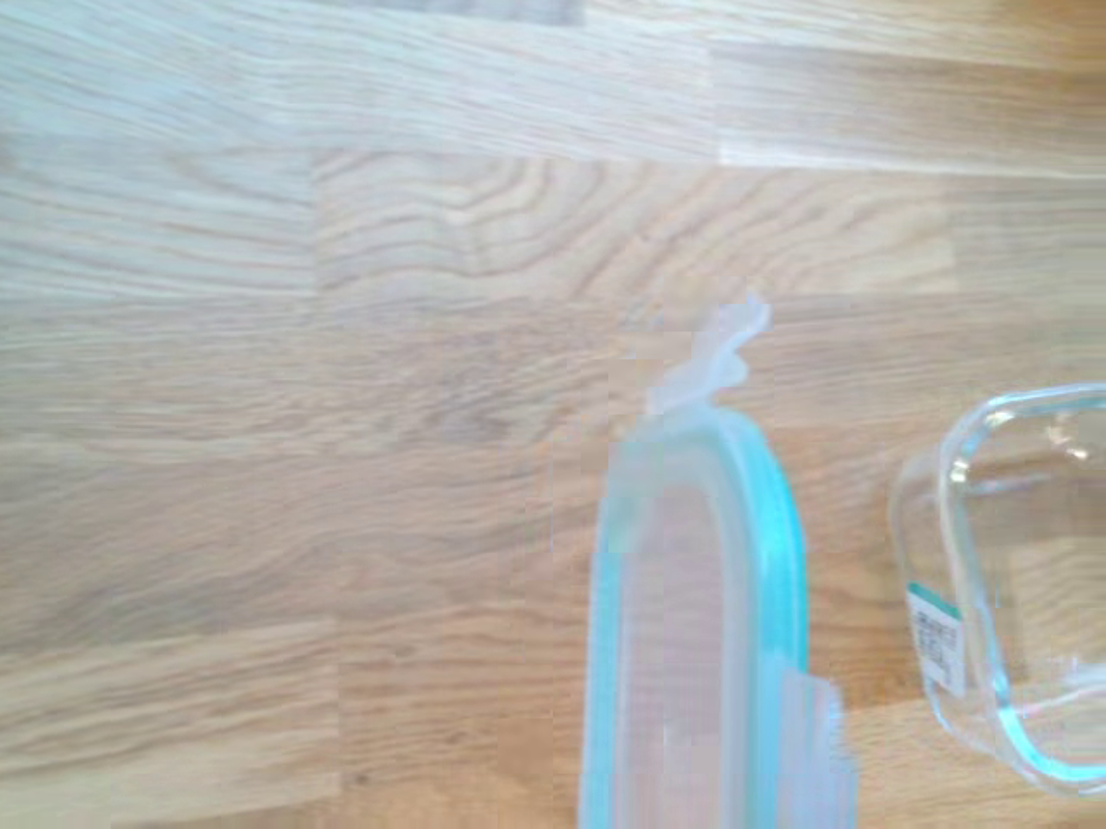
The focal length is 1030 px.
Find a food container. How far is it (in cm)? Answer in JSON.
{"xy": [1020, 588], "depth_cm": 39.5}
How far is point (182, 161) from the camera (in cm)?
32.2
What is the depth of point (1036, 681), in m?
0.389
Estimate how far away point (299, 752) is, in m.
0.300
